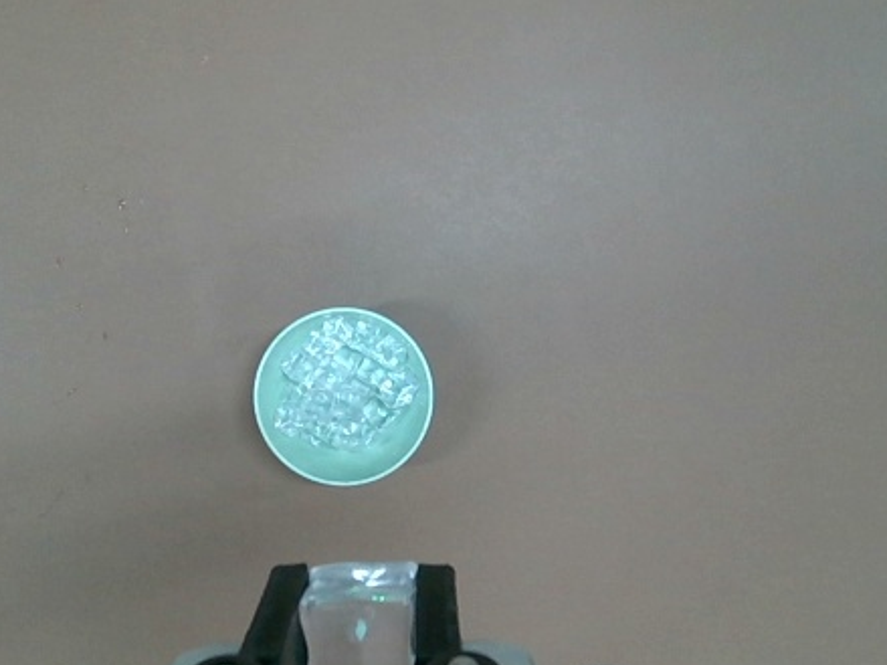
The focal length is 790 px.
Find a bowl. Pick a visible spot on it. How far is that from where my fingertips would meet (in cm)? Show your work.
Where the fingertips would meet: pixel (361, 607), depth: about 16.4 cm
Bowl: pixel (344, 401), depth: about 61.0 cm
Ahead = object depth - fingertip depth = 61.0 - 16.4 = 44.6 cm
Right of the fingertips: about -4.2 cm
Down from the fingertips: about 0.1 cm
Total distance = sqrt(ahead^2 + right^2 + down^2) = sqrt(44.6^2 + (-4.2)^2 + 0.1^2) = 44.8 cm
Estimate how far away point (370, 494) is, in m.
0.639
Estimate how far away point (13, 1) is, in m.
0.613
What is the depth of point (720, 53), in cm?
63.0
